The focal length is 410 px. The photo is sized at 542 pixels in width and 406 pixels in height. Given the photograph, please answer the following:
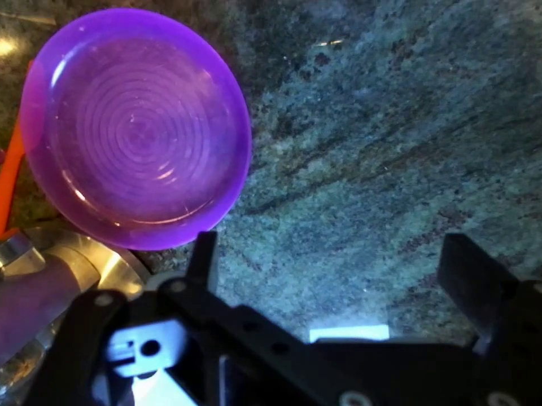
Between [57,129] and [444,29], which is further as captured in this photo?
[57,129]

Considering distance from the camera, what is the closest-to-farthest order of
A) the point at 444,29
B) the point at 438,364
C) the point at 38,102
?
the point at 438,364
the point at 444,29
the point at 38,102

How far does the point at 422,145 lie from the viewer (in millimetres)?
324

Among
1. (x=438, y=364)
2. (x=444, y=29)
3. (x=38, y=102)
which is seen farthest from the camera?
(x=38, y=102)

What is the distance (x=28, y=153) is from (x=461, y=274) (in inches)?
13.11

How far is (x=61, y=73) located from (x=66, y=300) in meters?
0.184

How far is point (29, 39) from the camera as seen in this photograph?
0.328 m

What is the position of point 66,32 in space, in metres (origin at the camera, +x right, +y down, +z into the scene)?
(-0.154, -0.129, 0.305)

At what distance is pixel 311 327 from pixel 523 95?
0.249 meters

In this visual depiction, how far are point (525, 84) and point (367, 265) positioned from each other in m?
0.177

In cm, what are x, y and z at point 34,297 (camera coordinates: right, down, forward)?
(-17.1, 6.9, 29.2)

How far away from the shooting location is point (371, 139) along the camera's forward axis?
0.325 meters

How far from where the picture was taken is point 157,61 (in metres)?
0.322

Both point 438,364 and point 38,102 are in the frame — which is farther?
point 38,102

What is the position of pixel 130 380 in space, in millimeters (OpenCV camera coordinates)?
(-38, 48, 110)

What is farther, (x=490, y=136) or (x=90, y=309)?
(x=490, y=136)

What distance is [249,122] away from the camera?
1.008ft

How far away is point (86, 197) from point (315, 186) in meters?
0.202

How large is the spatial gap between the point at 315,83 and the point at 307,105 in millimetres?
17

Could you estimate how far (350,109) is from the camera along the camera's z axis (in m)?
0.320

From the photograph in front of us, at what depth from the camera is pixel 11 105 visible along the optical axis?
34.6cm

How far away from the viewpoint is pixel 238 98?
12.00 inches

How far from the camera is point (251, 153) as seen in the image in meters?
0.333
